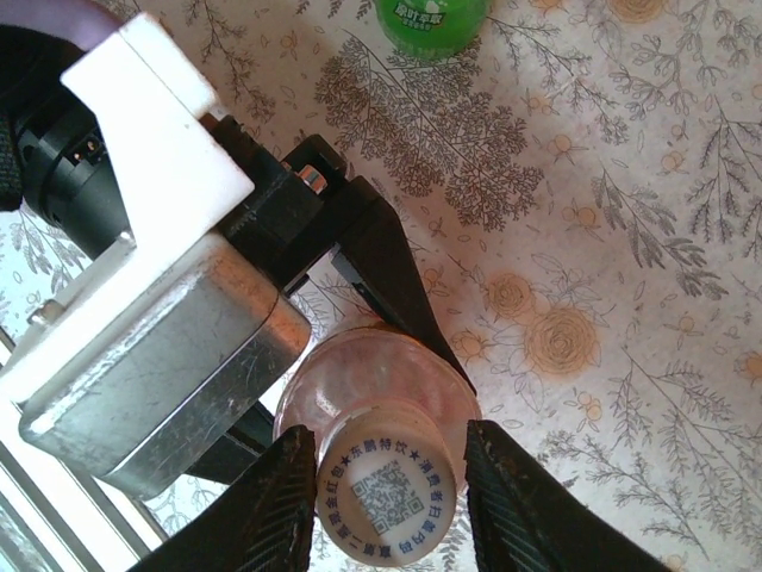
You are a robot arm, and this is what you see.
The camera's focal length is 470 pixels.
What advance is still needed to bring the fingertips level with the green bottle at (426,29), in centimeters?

21.4 cm

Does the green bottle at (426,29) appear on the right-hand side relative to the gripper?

yes

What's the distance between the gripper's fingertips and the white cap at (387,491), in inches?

0.3 in

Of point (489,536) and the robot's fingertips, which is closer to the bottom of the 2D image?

point (489,536)

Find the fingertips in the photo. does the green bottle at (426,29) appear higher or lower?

higher

